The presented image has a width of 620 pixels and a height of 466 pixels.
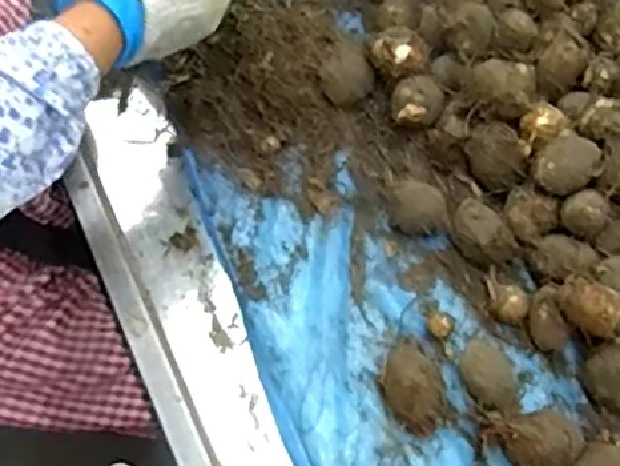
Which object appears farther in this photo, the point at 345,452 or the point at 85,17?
the point at 345,452

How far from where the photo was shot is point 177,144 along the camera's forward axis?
0.64m

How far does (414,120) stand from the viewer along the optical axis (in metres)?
0.60

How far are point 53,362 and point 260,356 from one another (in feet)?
0.54

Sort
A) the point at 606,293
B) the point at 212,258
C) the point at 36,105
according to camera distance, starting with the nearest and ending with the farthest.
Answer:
the point at 36,105
the point at 606,293
the point at 212,258

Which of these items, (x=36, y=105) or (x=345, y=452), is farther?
(x=345, y=452)

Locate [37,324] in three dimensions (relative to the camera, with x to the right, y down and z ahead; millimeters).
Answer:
(-206, 70, 621)

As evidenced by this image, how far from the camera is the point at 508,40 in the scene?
61.0 centimetres

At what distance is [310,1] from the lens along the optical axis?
68.4cm

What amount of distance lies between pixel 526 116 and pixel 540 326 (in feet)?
0.52

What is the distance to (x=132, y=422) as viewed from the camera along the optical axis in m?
0.65

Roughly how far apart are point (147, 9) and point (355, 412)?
0.29m

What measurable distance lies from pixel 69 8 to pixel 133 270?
194 mm

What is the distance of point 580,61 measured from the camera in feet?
1.99

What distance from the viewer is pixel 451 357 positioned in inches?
21.72

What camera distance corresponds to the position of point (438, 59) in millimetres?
635

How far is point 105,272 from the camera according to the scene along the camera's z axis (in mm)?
578

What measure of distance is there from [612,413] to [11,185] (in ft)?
1.32

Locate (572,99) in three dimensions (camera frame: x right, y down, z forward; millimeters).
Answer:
(208, -106, 613)

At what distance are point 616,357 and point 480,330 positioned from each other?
0.321 feet

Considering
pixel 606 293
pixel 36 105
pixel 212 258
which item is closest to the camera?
pixel 36 105

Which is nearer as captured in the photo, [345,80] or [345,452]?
[345,452]

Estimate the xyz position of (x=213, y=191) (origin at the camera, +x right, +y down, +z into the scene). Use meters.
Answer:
(-0.074, -0.032, 0.622)
